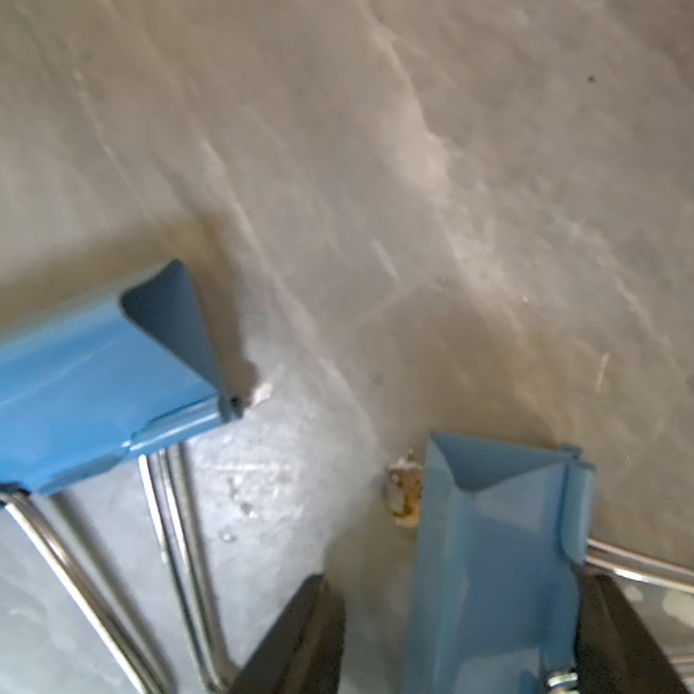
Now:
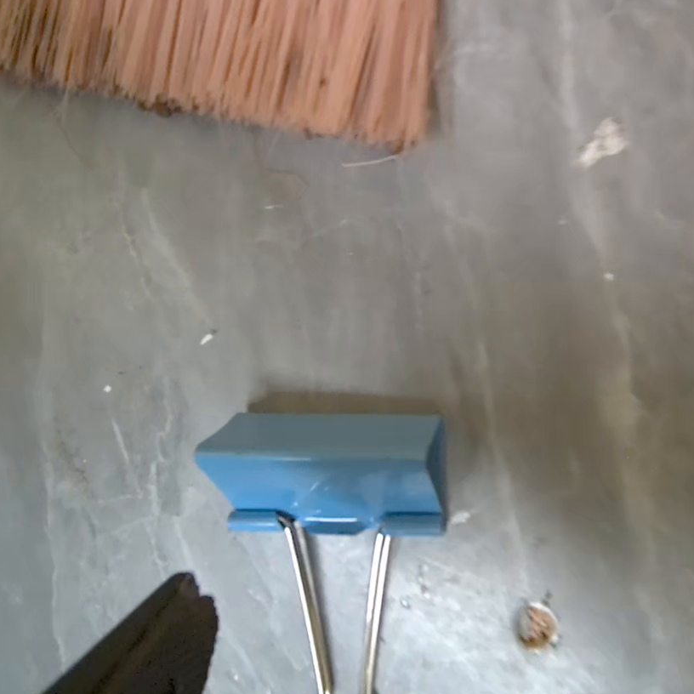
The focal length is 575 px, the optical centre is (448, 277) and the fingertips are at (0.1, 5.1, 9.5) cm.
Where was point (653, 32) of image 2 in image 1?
out of view
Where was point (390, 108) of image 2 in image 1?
out of view
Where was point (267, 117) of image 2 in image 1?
out of view
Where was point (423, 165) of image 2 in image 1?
out of view
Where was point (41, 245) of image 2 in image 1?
out of view
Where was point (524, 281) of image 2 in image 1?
[232, 27]
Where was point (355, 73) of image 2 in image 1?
out of view
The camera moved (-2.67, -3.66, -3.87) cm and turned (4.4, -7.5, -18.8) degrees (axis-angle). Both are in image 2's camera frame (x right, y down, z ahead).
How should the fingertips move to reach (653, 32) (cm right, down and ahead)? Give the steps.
Same point in image 1: out of view, so can't triangulate
Estimated depth ≈ 12.8 cm
Right of the camera ≈ 4.6 cm
Down from the camera ≈ -5.1 cm
From the fingertips = (right, down, depth) − fingertips = (4.6, -5.1, 12.8) − (0.1, 5.1, 9.5) = (4.5, -10.2, 3.3) cm
Would closing now pinch that exact spot? no
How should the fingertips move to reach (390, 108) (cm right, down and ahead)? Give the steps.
Same point in image 1: out of view, so can't triangulate
Estimated depth ≈ 12.6 cm
Right of the camera ≈ -1.3 cm
Down from the camera ≈ -3.5 cm
From the fingertips = (right, down, depth) − fingertips = (-1.3, -3.5, 12.6) − (0.1, 5.1, 9.5) = (-1.4, -8.6, 3.1) cm
Would closing now pinch that exact spot? no
